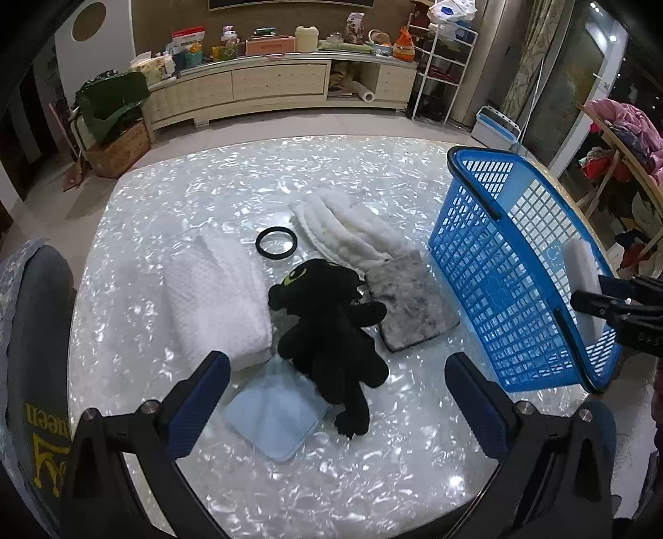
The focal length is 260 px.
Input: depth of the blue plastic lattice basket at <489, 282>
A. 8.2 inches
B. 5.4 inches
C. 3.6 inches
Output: A
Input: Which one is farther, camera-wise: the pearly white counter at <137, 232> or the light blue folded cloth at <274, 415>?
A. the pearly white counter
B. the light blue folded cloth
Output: A
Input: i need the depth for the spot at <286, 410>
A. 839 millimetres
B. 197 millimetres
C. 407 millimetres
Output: B
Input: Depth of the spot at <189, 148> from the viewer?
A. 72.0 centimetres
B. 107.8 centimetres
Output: B
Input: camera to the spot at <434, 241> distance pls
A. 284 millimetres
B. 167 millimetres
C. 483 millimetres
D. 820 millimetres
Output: A
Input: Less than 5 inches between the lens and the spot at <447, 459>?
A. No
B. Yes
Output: A
